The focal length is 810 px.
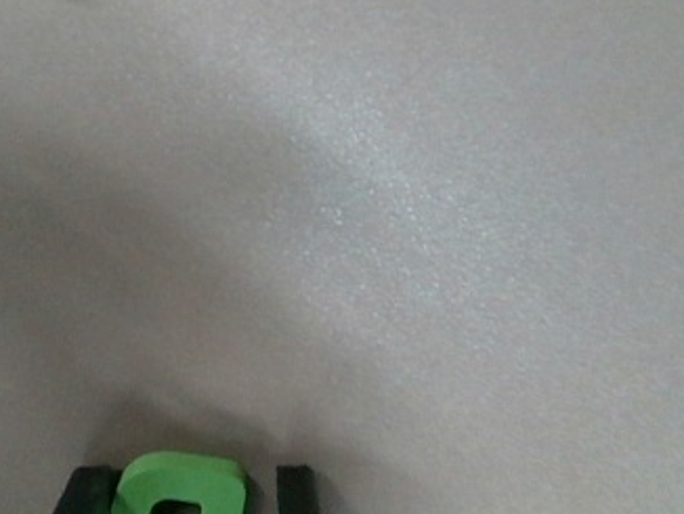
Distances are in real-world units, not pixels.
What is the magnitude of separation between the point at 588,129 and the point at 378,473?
0.256 ft

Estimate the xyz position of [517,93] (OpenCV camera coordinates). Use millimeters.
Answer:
(33, -31, 159)

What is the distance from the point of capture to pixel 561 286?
164 millimetres

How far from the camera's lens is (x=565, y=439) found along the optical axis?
0.550ft

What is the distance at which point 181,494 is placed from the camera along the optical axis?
0.147 meters

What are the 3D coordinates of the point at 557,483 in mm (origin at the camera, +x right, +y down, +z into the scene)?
(42, 45, 168)

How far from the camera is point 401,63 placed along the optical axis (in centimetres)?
15.4

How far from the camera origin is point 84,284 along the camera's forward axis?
148mm

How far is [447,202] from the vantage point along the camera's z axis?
0.520 ft

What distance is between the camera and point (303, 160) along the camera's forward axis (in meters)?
0.153

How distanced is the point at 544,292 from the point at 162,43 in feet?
0.287

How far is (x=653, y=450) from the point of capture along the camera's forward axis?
0.561 ft

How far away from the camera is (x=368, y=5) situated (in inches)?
5.98

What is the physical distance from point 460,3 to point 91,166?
76 mm

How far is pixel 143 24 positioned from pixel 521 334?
3.68 inches

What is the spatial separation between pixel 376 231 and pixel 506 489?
5.8cm

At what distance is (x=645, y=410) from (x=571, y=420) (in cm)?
1.5

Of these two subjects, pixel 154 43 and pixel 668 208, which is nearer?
pixel 154 43

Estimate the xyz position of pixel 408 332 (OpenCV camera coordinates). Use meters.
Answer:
(0.012, 0.014, 0.160)
